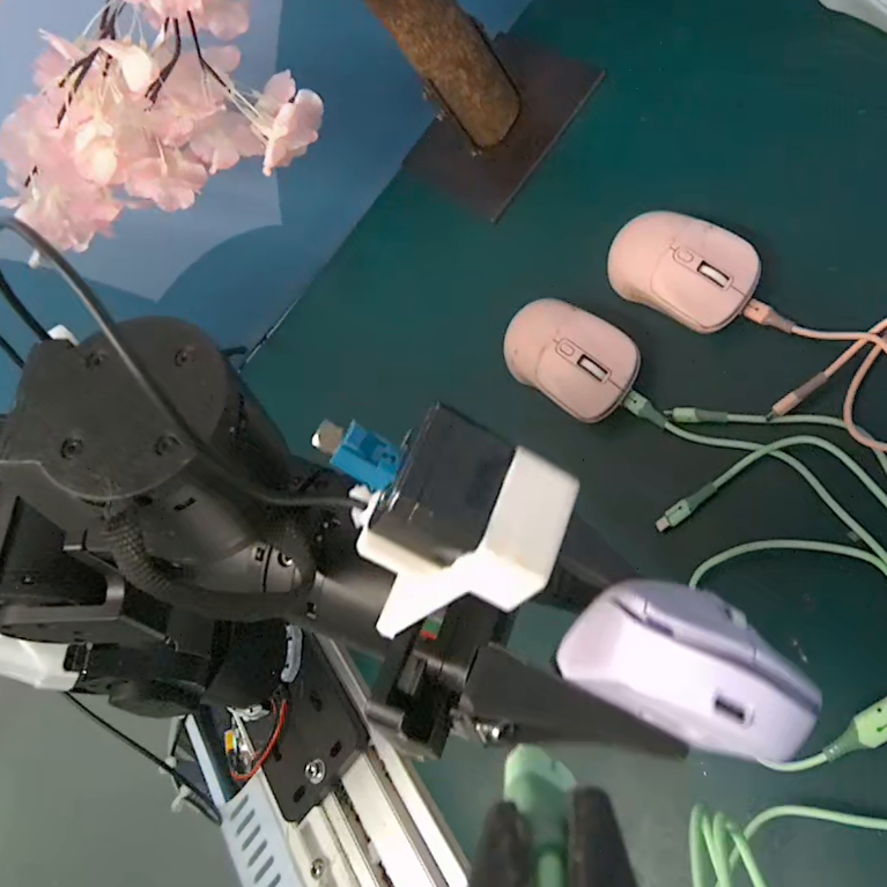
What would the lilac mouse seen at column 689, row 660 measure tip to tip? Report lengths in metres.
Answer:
0.066 metres
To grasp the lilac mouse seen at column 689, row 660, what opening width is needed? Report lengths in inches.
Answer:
1.5 inches
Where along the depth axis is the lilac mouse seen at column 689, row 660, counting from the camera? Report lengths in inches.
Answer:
8.0 inches
